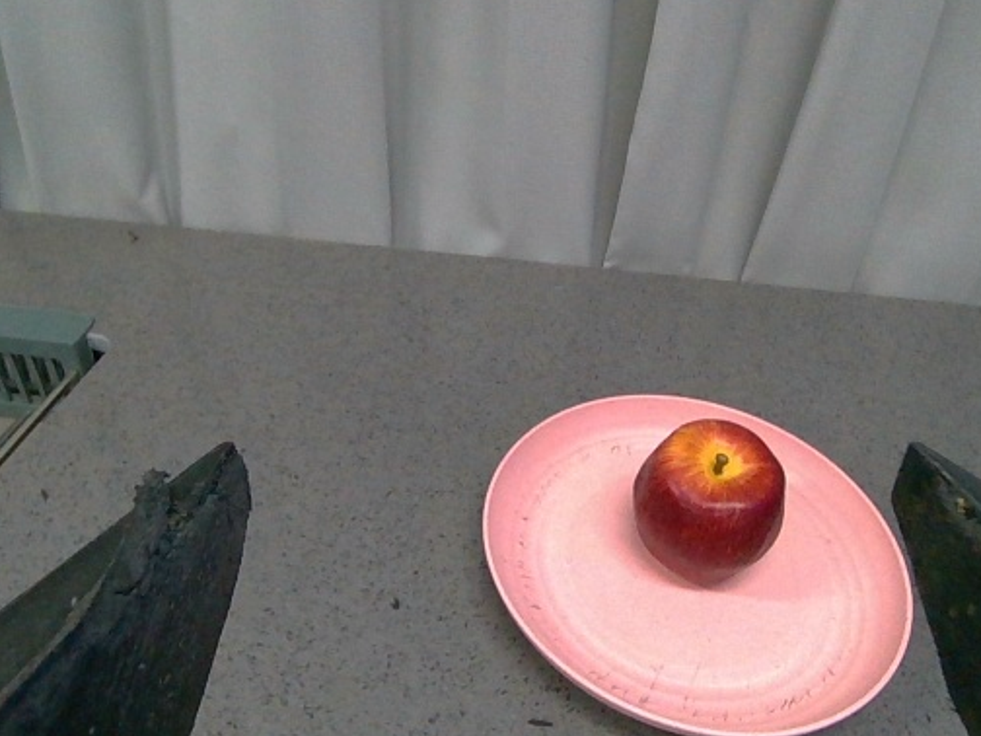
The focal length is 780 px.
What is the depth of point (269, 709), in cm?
35.7
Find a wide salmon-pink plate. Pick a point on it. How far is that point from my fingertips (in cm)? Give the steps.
Where the fingertips would meet: pixel (570, 468), depth ≈ 10.2 cm
Wide salmon-pink plate: pixel (771, 655), depth ≈ 39.0 cm
Ahead = object depth − fingertip depth = 39.0 − 10.2 = 28.8 cm
Right of the fingertips ≈ 13.1 cm
Down from the fingertips ≈ 14.7 cm
Straight-line distance = √(ahead² + right² + down²) = √(28.8² + 13.1² + 14.7²) = 34.9 cm
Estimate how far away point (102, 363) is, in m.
0.575
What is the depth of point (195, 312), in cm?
63.4
